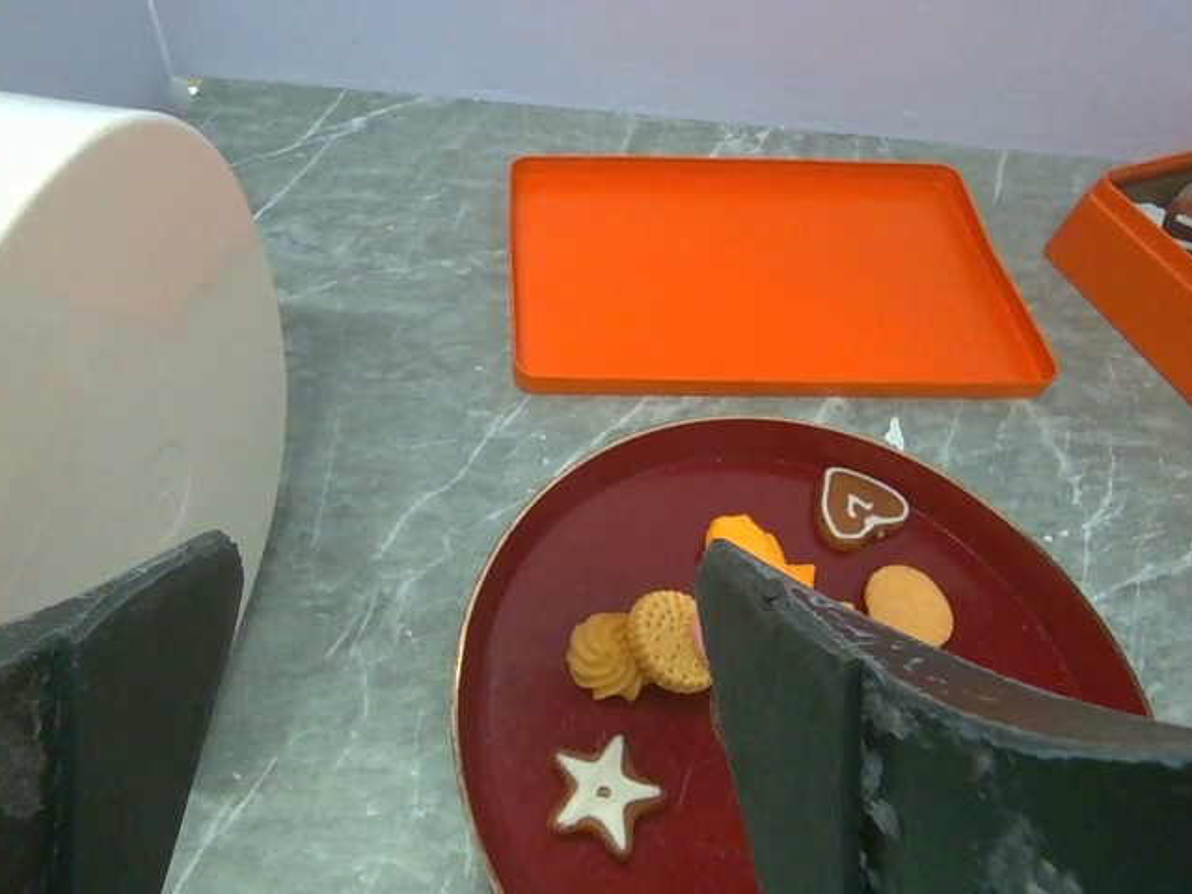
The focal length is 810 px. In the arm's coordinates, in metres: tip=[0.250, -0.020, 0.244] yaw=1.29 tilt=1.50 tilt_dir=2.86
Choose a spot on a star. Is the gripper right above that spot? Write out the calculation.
Star: at (608, 799)
Going straight down, the gripper lands at: (462, 797)
Error right in the picture ≈ 0.061 m
Error up in the picture ≈ 0.002 m
Picture right, in the arm's axes = (cos(yaw), sin(yaw)) = (cos(1.29), sin(1.29)) = (0.277, 0.961)
Picture up, in the arm's axes = (-sin(yaw), cos(yaw)) = (-0.961, 0.277)
Move = error right × picture right + error up × picture up = 0.061 × (0.277, 0.961) + 0.002 × (-0.961, 0.277) = (0.015, 0.059) m
Goal = tip + move = (0.250, -0.020) + (0.015, 0.059) = (0.265, 0.039) m
Length of the move = √(0.015² + 0.059²) = 0.061 m
Lined up (within 0.02 m)? 0.061 ≥ 0.02, so no
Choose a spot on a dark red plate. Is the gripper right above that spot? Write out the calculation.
Dark red plate: at (602, 544)
Going straight down, the gripper lands at: (462, 797)
Error right in the picture ≈ 0.067 m
Error up in the picture ≈ 0.126 m
Picture right, in the arm's axes = (cos(yaw), sin(yaw)) = (cos(1.29), sin(1.29)) = (0.277, 0.961)
Picture up, in the arm's axes = (-sin(yaw), cos(yaw)) = (-0.961, 0.277)
Move = error right × picture right + error up × picture up = 0.067 × (0.277, 0.961) + 0.126 × (-0.961, 0.277) = (-0.103, 0.099) m
Goal = tip + move = (0.250, -0.020) + (-0.103, 0.099) = (0.147, 0.079) m
Length of the move = √((-0.103)² + 0.099²) = 0.143 m
Lined up (within 0.02 m)? 0.143 ≥ 0.02, so no
